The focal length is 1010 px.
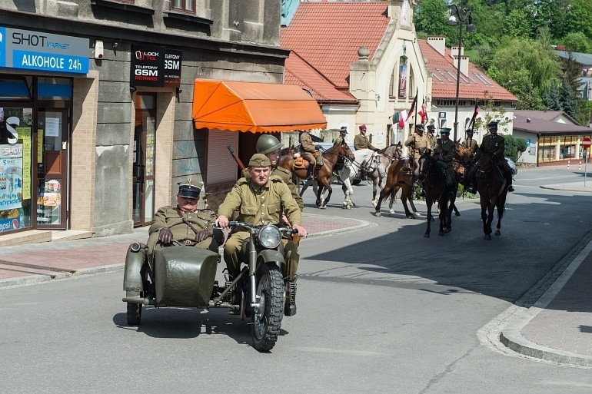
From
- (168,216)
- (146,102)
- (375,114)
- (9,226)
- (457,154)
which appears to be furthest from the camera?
(375,114)

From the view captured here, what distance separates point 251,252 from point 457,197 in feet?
99.2

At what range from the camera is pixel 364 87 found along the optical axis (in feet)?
187

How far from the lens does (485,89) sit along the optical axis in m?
78.8

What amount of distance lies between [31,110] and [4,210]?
1927mm

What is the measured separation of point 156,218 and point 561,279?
835 cm

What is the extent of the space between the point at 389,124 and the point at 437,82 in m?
12.4

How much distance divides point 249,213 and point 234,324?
4.43 ft

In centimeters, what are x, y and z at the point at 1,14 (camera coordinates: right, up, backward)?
(-482, 298, -1655)

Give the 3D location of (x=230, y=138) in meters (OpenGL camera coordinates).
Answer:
(-1.72, 1.53, -26.47)

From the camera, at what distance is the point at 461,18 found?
1924 inches

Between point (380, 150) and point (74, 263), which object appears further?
point (380, 150)

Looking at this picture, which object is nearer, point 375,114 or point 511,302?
point 511,302

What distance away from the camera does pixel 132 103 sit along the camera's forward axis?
20.6 metres

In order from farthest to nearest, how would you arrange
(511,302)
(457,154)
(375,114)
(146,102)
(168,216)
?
(375,114) → (457,154) → (146,102) → (511,302) → (168,216)

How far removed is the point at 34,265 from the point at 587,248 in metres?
12.6

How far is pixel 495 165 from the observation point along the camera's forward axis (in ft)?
76.7

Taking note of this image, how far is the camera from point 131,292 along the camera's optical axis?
10.1m

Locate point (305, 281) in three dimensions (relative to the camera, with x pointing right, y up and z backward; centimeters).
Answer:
(14, -126, -1508)

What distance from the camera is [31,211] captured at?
61.7ft

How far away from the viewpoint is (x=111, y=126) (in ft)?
65.8

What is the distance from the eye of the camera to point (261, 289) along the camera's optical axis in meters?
9.60
